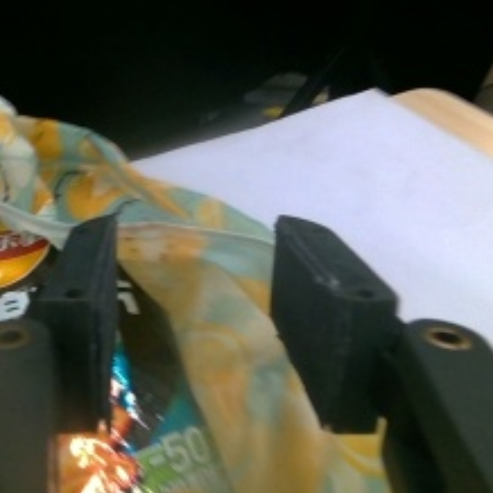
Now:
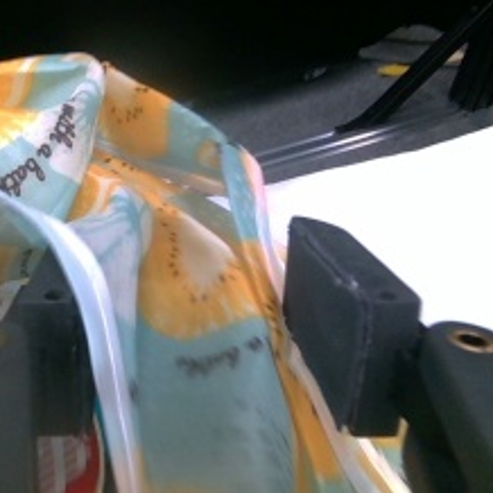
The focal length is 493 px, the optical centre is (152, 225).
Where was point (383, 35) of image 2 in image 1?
[262, 81]
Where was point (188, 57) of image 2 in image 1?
[93, 105]
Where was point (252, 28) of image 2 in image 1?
[148, 78]
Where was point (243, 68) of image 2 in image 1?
[144, 114]
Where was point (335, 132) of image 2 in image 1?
hidden
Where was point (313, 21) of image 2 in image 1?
[201, 71]
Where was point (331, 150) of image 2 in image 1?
hidden
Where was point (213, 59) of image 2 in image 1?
[116, 107]
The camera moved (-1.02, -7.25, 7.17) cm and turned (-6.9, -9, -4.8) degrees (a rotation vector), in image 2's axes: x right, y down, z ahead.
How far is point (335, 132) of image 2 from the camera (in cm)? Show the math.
In image 1: hidden, so can't triangulate
Estimated depth: about 136.2 cm
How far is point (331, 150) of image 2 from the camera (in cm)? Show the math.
In image 1: hidden, so can't triangulate
Estimated depth: about 131.9 cm
